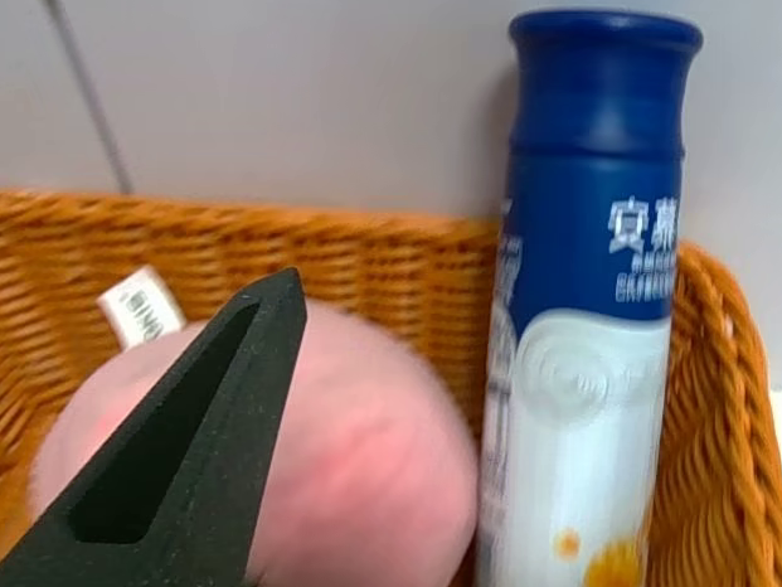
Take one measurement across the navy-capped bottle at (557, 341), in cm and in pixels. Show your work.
Physical size ≈ 4.7 cm
Opposite edges: (490, 337), (668, 349)
Apparent size = √((668 - 490)² + (349 - 337)²) = 178 px
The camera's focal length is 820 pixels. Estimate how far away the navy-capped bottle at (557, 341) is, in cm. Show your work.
Distance from the camera = focal length × physical size / apparent size = 820 × 4.7 / 178 = 21.7 cm
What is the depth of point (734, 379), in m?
0.24
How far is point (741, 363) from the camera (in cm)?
24.6
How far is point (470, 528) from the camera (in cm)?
22.7
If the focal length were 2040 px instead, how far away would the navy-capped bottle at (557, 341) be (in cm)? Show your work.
Distance from the camera = focal length × physical size / apparent size = 2040 × 4.7 / 178 = 53.9 cm
